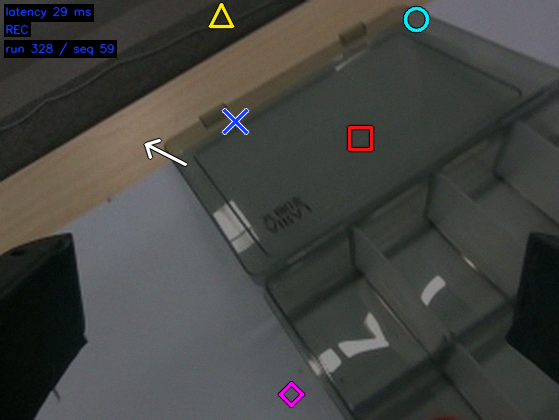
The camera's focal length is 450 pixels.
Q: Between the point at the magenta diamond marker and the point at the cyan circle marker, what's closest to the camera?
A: the point at the magenta diamond marker
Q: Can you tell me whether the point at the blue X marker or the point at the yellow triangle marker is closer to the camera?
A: the point at the blue X marker
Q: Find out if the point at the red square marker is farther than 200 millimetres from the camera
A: yep
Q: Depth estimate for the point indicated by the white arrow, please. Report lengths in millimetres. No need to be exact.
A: 343 millimetres
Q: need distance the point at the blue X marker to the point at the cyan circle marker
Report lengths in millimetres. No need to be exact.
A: 148 millimetres
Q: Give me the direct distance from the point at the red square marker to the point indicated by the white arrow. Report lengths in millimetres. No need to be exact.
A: 164 millimetres
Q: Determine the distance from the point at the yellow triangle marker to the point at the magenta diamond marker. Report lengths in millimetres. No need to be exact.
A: 1475 millimetres
